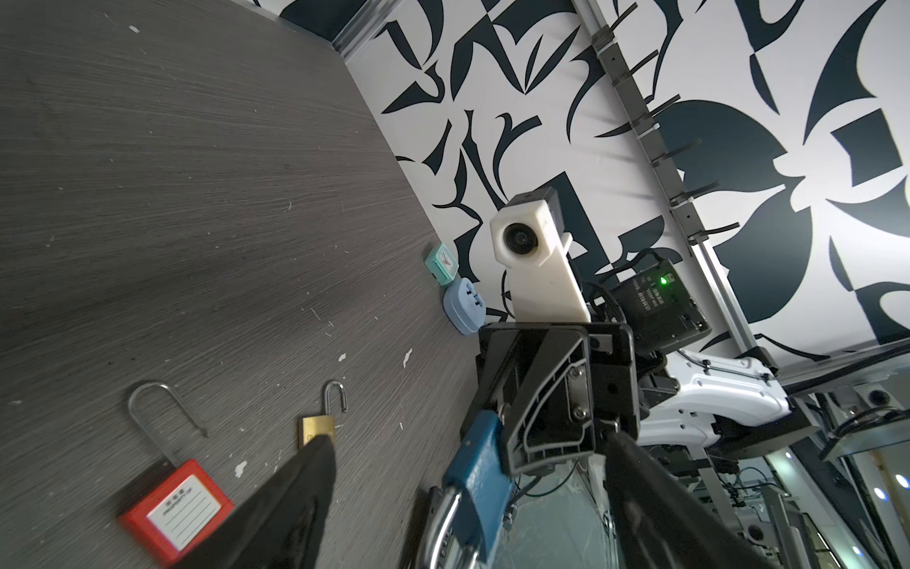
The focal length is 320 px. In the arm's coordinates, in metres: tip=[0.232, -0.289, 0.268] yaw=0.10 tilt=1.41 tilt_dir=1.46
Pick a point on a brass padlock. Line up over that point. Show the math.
Brass padlock: at (320, 423)
Going straight down, the gripper lands at: (135, 566)
Offset right in the image: about 0.083 m
Offset up in the image: about 0.107 m
Image right, in the arm's axes = (cos(yaw), sin(yaw)) = (cos(0.10), sin(0.10)) = (0.995, 0.100)
Image up, in the arm's axes = (-sin(yaw), cos(yaw)) = (-0.100, 0.995)
Move = offset right * image right + offset up * image up = 0.083 * (0.995, 0.100) + 0.107 * (-0.100, 0.995) = (0.072, 0.115) m
New position = tip + move = (0.232, -0.289) + (0.072, 0.115) = (0.304, -0.174) m
Length of the move = sqrt(0.072^2 + 0.115^2) = 0.136 m
Already lined up (within 0.02 m)? 0.136 >= 0.02, so no
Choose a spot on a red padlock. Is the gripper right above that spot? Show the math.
Red padlock: at (187, 506)
Going straight down, the gripper lands at: (135, 566)
Offset right in the image: about 0.005 m
Offset up in the image: about 0.027 m
Image right, in the arm's axes = (cos(yaw), sin(yaw)) = (cos(0.10), sin(0.10)) = (0.995, 0.100)
Image up, in the arm's axes = (-sin(yaw), cos(yaw)) = (-0.100, 0.995)
Move = offset right * image right + offset up * image up = 0.005 * (0.995, 0.100) + 0.027 * (-0.100, 0.995) = (0.002, 0.027) m
New position = tip + move = (0.232, -0.289) + (0.002, 0.027) = (0.234, -0.262) m
Length of the move = sqrt(0.002^2 + 0.027^2) = 0.027 m
Lined up (within 0.02 m)? 0.027 >= 0.02, so no
